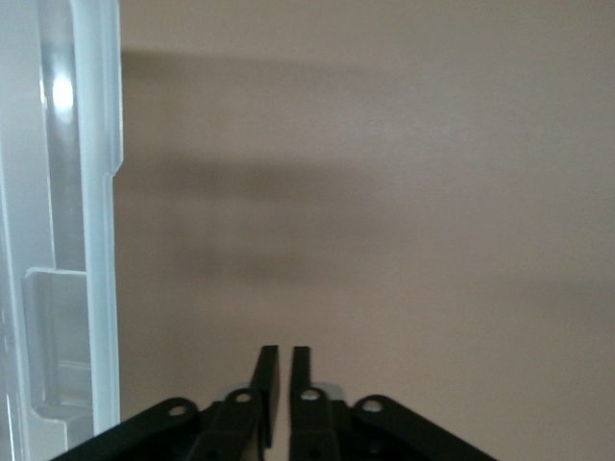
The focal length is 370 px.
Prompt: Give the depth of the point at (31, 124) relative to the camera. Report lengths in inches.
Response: 7.2in

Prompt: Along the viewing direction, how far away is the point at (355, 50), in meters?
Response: 0.320m

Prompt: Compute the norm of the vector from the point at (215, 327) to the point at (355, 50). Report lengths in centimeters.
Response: 29.6cm

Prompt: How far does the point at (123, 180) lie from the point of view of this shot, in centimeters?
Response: 35.4cm

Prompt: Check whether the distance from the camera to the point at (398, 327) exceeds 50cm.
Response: Nope

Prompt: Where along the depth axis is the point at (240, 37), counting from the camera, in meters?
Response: 0.322m

